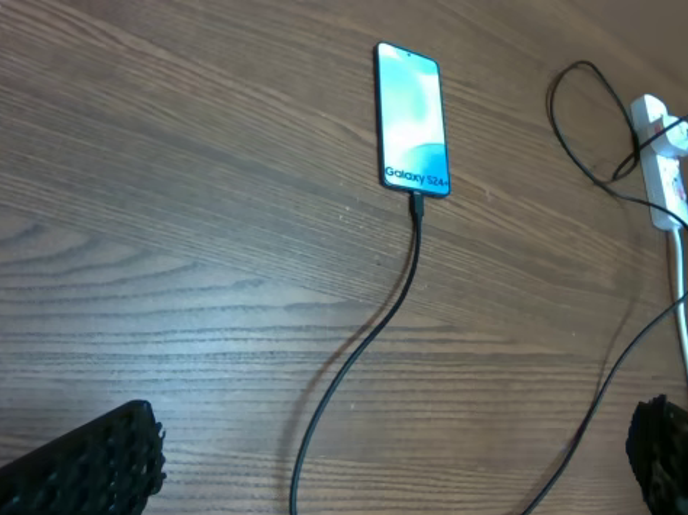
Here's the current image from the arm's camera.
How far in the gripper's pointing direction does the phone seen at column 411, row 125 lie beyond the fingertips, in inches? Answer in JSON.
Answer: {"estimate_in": 15.7}
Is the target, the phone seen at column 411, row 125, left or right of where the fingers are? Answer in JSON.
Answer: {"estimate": "right"}
